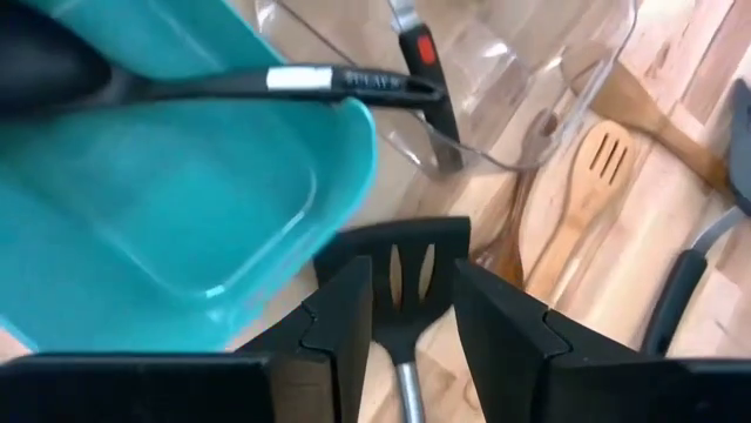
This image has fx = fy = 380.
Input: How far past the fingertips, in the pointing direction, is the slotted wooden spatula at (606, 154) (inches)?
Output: 10.6 in
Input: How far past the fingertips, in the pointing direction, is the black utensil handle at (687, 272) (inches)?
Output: 9.1 in
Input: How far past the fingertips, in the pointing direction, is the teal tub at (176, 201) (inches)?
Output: 6.8 in
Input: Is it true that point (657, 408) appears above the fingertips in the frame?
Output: no
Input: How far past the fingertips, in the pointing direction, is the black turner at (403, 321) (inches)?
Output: 6.3 in
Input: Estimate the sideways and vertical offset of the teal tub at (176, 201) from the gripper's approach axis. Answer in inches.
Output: 6.4 in to the left, then 1.3 in down
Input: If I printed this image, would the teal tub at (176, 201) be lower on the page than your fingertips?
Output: no
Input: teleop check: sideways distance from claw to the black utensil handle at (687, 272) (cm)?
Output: 29.0 cm to the right
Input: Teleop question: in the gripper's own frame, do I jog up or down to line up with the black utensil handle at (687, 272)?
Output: down
